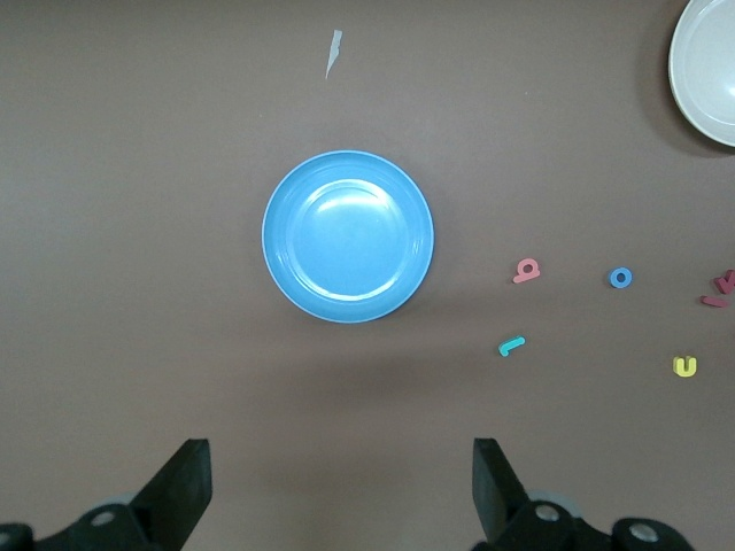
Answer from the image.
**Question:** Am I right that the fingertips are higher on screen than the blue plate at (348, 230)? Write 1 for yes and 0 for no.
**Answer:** 0

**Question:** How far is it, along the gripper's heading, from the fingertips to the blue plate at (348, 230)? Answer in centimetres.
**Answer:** 37.4 centimetres

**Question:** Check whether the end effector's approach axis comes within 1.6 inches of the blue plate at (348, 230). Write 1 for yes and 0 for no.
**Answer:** 0

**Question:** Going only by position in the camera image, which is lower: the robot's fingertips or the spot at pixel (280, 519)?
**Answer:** the spot at pixel (280, 519)

